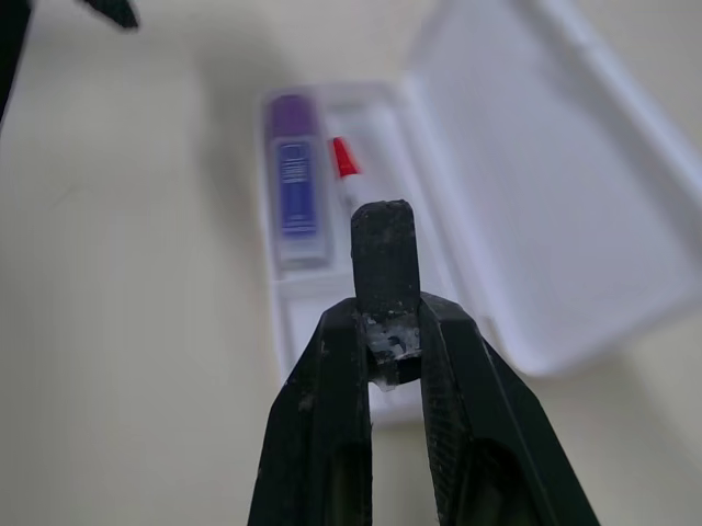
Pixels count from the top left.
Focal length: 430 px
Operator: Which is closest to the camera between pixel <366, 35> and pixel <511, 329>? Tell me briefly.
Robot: Pixel <511, 329>, it seems.
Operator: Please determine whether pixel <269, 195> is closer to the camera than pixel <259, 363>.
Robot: Nope.
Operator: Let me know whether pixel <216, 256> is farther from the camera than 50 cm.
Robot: Nope.
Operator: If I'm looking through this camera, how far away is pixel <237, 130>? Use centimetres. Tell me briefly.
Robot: Close to 26.9 cm.
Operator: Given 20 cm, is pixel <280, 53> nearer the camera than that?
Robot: Nope.
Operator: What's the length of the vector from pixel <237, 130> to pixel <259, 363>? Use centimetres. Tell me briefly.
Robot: About 15.0 cm.
